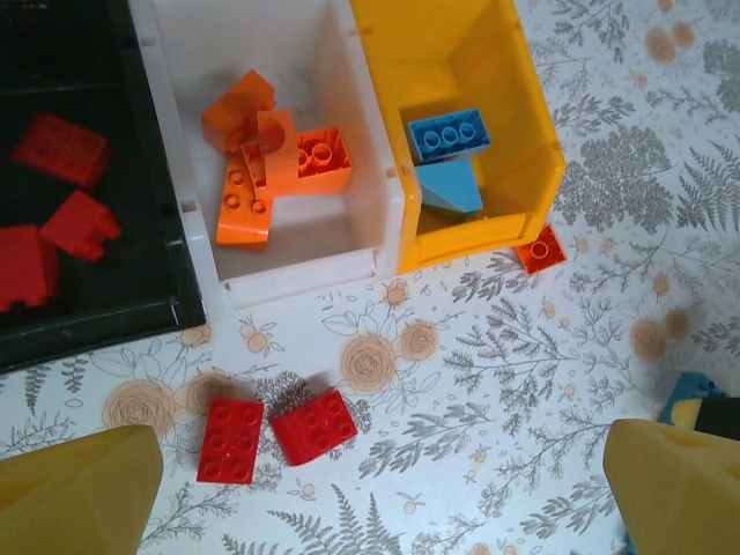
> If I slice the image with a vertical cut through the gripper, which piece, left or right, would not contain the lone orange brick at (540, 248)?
Left.
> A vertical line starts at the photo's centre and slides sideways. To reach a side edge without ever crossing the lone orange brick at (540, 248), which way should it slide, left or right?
Left.
